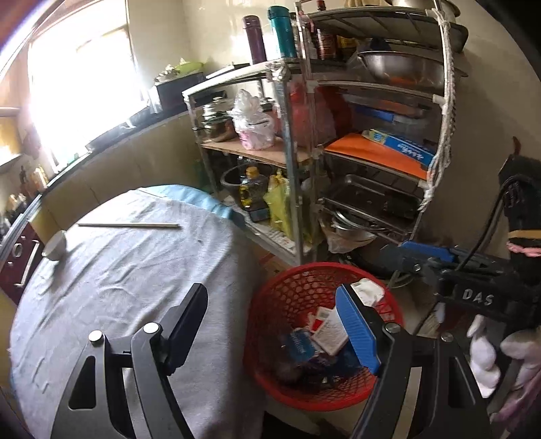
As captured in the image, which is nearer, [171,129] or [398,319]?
[398,319]

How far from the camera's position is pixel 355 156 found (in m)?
0.444

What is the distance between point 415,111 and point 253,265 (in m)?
0.579

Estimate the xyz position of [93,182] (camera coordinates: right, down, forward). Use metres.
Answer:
(-1.297, -0.366, 1.088)

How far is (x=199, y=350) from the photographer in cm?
21.0

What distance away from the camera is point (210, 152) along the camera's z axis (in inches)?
42.67

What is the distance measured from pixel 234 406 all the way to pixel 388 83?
2.221 ft

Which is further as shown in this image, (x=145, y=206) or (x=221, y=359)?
(x=145, y=206)

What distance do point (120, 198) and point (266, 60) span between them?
2.346ft

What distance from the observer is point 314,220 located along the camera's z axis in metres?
0.692

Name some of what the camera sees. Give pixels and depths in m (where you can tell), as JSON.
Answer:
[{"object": "red mesh basket", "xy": [294, 290]}, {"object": "grey cloth", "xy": [118, 270], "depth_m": 0.332}, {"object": "small bowl", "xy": [56, 245]}, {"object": "metal rack", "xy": [338, 169]}]

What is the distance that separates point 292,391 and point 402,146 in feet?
1.910

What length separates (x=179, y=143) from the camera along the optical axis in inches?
55.51

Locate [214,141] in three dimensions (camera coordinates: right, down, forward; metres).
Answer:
(-0.271, -0.441, 0.920)

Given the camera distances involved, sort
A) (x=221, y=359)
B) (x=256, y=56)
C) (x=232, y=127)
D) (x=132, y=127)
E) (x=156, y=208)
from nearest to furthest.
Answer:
(x=221, y=359), (x=156, y=208), (x=256, y=56), (x=232, y=127), (x=132, y=127)

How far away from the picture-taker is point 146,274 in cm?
31.7

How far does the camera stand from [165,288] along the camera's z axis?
288 millimetres

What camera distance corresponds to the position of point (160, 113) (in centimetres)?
133.8
